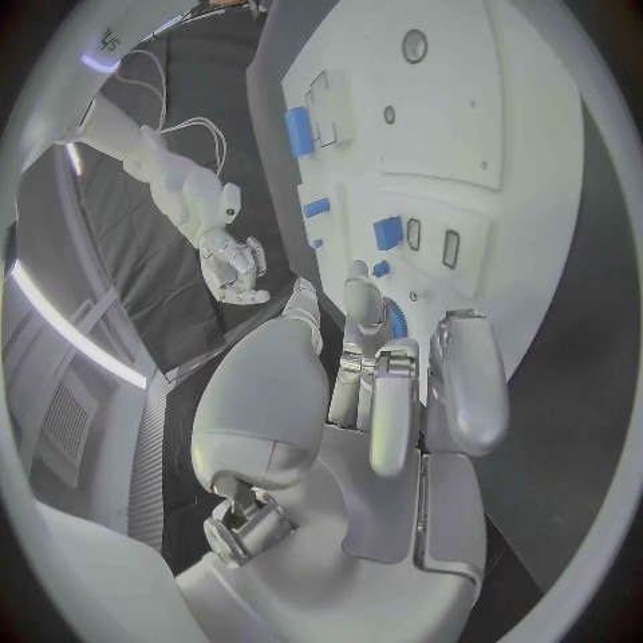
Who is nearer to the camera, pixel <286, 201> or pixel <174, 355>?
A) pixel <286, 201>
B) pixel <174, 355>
A
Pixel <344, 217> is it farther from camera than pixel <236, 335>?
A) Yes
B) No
B
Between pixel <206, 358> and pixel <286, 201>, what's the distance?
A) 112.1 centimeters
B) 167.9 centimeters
A
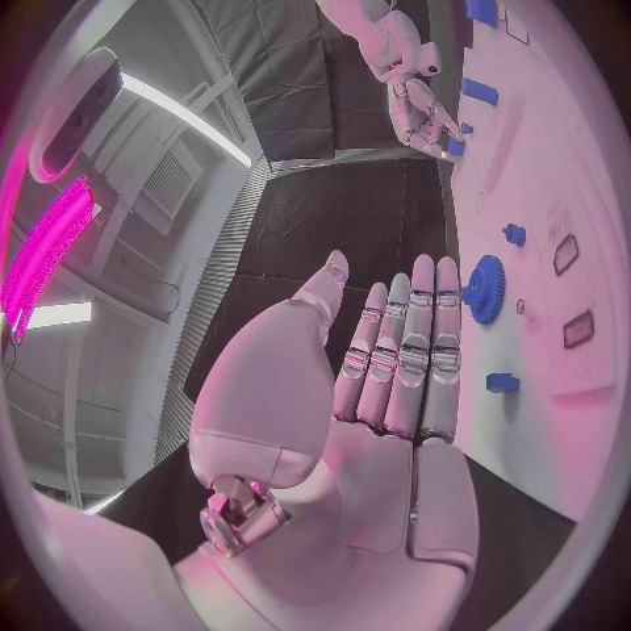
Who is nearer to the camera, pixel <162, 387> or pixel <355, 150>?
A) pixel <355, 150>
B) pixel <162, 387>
A
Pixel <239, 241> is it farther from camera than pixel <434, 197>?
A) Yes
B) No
A
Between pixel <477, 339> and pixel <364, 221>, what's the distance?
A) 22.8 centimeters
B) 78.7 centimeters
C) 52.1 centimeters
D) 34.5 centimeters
B
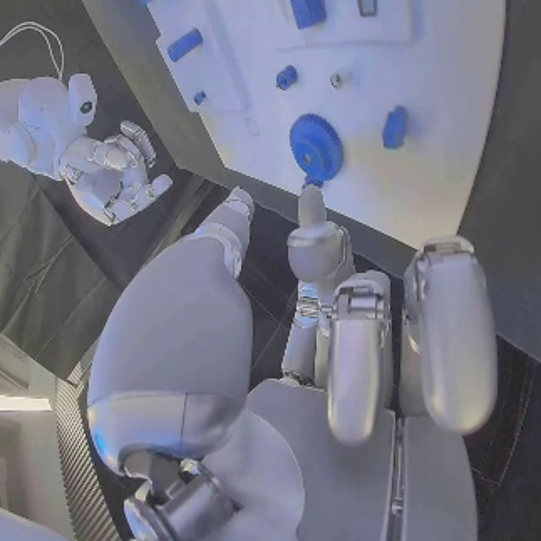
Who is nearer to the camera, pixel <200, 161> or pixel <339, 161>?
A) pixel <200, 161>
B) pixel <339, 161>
B
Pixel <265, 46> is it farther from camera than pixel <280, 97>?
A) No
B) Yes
A
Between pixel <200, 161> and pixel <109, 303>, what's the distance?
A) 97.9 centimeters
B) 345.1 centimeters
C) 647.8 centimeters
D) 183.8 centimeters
A
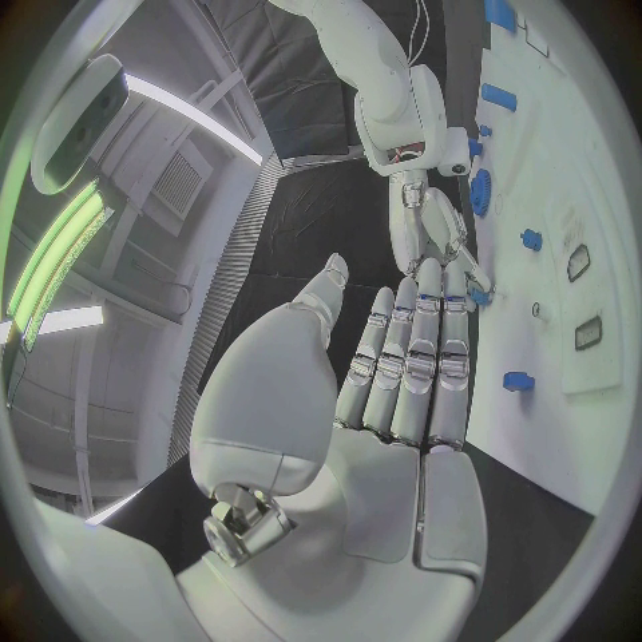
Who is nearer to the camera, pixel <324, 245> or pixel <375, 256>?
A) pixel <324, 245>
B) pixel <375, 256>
B
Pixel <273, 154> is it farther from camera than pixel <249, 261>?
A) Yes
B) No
A
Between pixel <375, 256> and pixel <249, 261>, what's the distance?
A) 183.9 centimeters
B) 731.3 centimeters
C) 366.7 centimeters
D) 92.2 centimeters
D
